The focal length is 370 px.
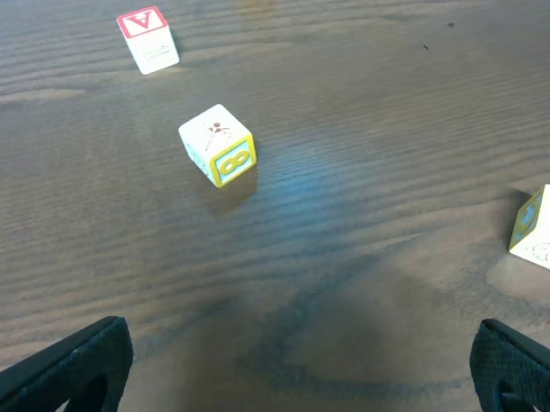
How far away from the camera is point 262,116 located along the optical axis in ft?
0.839

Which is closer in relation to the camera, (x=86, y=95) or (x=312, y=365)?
(x=312, y=365)

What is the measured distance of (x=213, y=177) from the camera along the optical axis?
0.713 ft

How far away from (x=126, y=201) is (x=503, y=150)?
9.34 inches

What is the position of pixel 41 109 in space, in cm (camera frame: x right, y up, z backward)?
(-16.5, 6.9, -27.2)

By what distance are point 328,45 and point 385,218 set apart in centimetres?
15.7

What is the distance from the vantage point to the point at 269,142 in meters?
0.244

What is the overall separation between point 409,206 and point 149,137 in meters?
0.172

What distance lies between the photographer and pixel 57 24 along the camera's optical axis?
1.062ft

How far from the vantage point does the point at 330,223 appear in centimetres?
21.1

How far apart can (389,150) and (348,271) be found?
87 millimetres

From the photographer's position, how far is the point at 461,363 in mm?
169

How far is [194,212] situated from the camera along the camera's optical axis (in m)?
0.221

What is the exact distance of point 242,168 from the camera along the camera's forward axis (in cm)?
22.9

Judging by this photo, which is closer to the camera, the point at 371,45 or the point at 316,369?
the point at 316,369

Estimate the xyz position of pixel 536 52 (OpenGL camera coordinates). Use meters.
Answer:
(0.202, 0.119, -0.273)

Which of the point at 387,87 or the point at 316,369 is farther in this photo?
the point at 387,87

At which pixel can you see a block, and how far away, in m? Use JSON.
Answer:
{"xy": [140, 23], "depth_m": 0.265}
